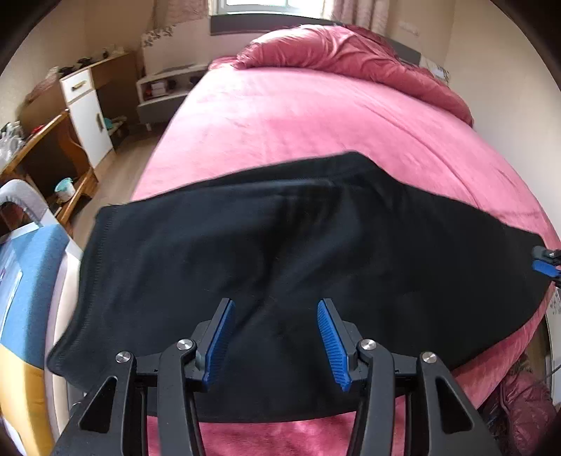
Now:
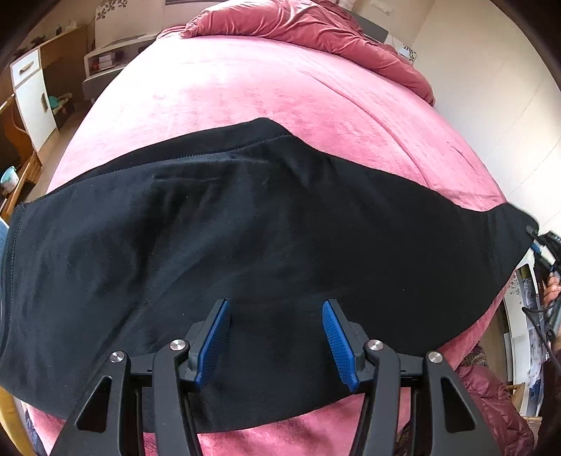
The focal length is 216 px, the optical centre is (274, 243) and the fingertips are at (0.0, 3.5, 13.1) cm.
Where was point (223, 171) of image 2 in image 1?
[331, 193]
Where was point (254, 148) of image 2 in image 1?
[349, 176]
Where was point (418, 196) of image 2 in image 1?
[472, 216]
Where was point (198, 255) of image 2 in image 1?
[319, 261]
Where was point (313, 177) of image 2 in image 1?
[395, 202]
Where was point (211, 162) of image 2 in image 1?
[321, 186]
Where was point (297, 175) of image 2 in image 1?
[384, 200]
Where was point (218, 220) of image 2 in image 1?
[333, 234]
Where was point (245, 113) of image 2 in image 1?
[327, 145]
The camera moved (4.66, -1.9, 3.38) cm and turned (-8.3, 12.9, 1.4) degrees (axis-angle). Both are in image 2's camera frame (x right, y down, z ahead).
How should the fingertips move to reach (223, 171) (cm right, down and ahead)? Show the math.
In image 1: (331, 193)
Lens distortion: too large to triangulate
Estimated depth ≈ 16.8 cm
Right of the camera ≈ -4.3 cm
Down from the camera ≈ -6.0 cm
Offset = (right, down, depth) − fingertips = (-4.3, -6.0, 16.8) − (0.0, 3.5, 13.1) = (-4.3, -9.5, 3.7) cm
Between the fingers? no
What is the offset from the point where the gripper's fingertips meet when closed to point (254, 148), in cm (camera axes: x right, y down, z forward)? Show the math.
In image 1: (349, 176)
Lens distortion: too large to triangulate
Estimated depth ≈ 18.8 cm
Right of the camera ≈ -1.9 cm
Down from the camera ≈ -9.0 cm
Offset = (right, down, depth) − fingertips = (-1.9, -9.0, 18.8) − (0.0, 3.5, 13.1) = (-1.9, -12.5, 5.7) cm
Between the fingers? no
